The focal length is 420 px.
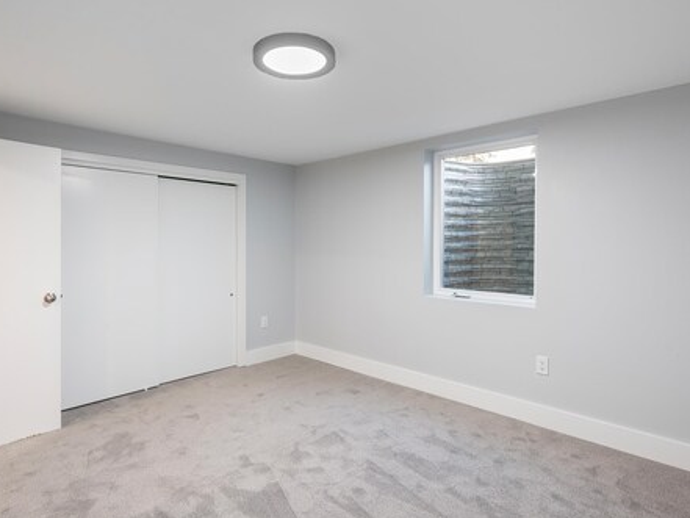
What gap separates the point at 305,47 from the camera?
6.21ft

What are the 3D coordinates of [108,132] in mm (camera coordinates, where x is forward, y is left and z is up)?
(3447, 1990, 1067)

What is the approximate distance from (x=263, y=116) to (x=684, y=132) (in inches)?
104

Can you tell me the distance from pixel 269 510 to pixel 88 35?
94.0 inches

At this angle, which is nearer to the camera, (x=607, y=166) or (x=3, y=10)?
(x=3, y=10)

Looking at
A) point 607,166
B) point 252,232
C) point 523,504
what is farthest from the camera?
point 252,232

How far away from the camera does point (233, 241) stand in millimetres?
4482

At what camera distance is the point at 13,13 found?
165 cm

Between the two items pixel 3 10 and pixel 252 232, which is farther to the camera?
pixel 252 232

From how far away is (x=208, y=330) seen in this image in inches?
169

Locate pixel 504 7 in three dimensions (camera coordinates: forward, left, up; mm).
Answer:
(1689, -634, 1009)

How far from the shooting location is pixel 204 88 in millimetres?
2493

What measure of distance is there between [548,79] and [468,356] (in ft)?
7.01

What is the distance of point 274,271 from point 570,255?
117 inches

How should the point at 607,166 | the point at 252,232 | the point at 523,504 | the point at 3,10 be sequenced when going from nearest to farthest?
the point at 3,10
the point at 523,504
the point at 607,166
the point at 252,232

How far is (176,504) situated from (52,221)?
204cm

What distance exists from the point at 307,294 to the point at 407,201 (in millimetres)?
1697

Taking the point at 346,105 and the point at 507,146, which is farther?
the point at 507,146

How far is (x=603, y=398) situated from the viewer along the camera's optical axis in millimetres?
2880

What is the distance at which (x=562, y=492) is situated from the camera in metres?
2.31

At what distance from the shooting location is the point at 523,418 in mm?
3226

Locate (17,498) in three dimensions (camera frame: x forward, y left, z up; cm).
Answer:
(215, 168, -123)

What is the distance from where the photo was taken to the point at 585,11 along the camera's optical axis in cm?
173
